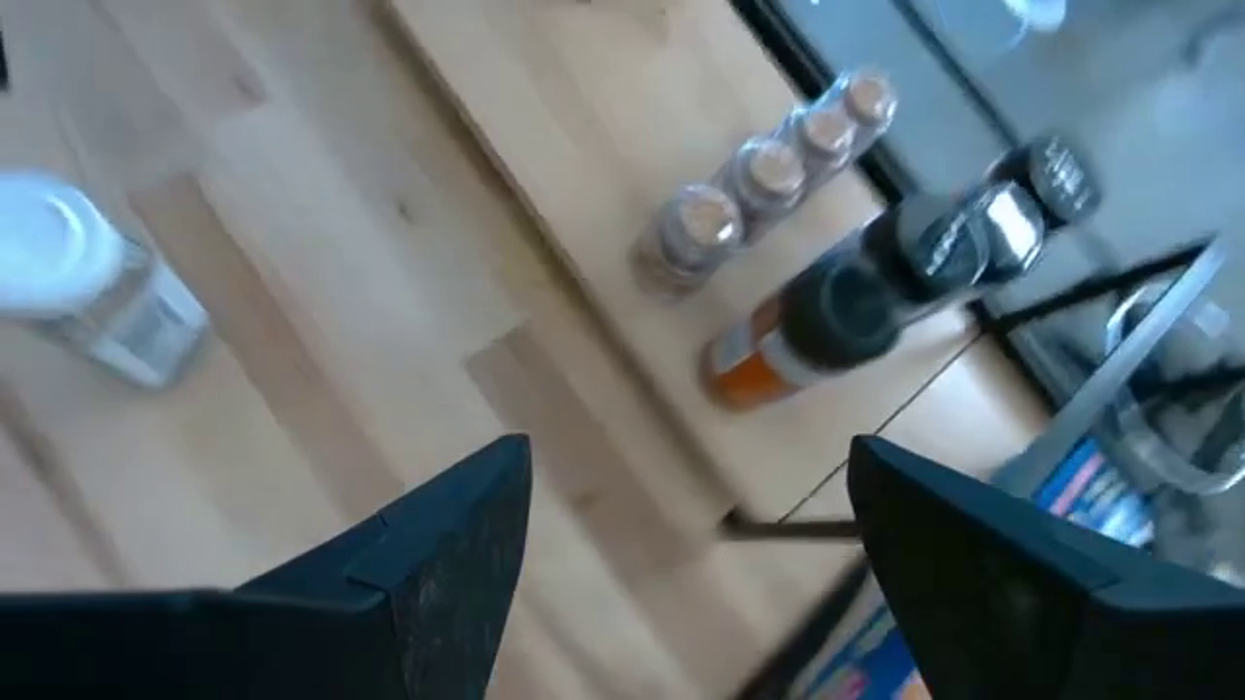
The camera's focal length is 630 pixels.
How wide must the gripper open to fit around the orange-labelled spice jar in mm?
38

